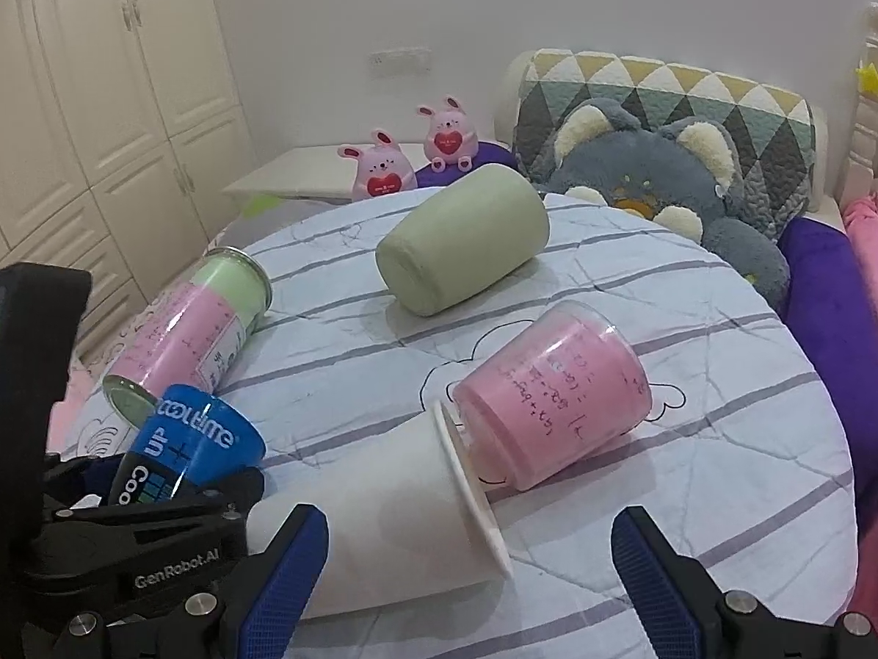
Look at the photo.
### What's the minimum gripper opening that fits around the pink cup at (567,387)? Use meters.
I'd put it at 0.076 meters.

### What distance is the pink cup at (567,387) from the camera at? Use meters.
About 0.179 meters from the camera.

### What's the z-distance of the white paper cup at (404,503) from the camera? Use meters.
0.137 meters from the camera.

